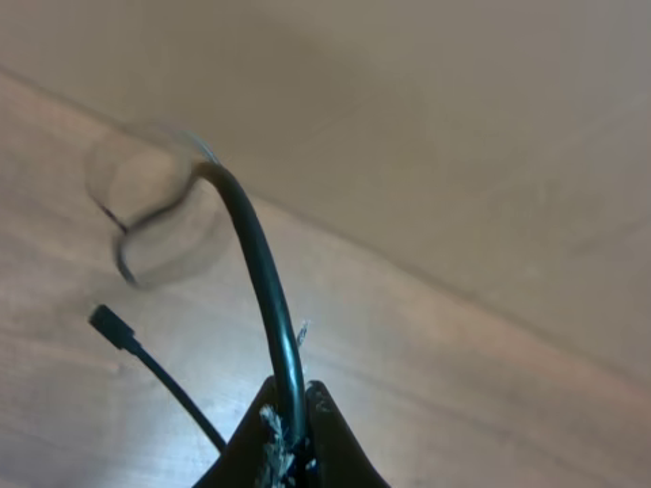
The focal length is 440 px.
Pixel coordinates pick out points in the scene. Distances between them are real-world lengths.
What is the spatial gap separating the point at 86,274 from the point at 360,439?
1.171ft

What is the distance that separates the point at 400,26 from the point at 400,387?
16.16 inches

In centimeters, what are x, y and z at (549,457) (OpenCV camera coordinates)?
(30.4, 29.0, 60.9)

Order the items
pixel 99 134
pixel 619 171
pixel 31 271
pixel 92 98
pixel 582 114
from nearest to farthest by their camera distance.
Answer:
pixel 582 114 < pixel 619 171 < pixel 31 271 < pixel 92 98 < pixel 99 134

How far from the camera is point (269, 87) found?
408mm

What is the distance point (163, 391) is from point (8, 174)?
0.951 feet

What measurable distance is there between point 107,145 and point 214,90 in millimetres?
181

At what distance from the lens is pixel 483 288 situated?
60.6cm

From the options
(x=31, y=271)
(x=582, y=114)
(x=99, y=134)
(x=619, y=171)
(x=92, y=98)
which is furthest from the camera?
(x=99, y=134)

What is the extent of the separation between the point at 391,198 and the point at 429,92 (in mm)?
146

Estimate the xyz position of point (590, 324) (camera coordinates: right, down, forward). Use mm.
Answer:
(362, 110, 618)

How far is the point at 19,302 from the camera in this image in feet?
1.372

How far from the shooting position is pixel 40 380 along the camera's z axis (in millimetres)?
402

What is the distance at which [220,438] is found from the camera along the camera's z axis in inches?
17.63

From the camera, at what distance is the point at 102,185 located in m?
0.496

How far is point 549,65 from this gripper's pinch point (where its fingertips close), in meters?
0.337

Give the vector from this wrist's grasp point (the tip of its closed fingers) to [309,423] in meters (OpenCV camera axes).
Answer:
(0.004, -0.003, -0.019)

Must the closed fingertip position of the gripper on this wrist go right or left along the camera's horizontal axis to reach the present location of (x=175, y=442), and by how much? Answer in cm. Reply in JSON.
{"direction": "left", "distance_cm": 14.4}

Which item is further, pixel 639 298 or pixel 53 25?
pixel 639 298

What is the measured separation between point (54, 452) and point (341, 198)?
1.264 feet

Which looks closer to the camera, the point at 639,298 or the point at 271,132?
the point at 271,132

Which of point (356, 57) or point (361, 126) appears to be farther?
point (361, 126)

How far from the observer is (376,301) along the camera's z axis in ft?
1.929

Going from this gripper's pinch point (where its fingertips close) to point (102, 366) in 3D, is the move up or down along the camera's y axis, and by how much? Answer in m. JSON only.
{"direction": "down", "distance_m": 0.089}

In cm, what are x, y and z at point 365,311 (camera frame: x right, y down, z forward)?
(5.1, 8.7, 57.6)

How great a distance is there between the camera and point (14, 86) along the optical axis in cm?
48.9

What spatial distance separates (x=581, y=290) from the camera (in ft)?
1.829
